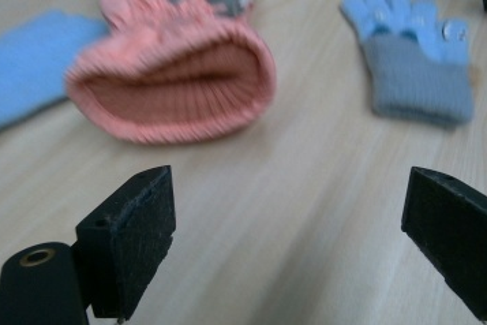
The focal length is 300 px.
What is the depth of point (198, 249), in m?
0.139
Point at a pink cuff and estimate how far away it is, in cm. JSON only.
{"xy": [172, 83], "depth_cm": 14.4}
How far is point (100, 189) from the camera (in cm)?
15.1
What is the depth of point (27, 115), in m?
0.172
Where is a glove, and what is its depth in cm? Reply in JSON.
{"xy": [415, 47], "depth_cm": 19.5}
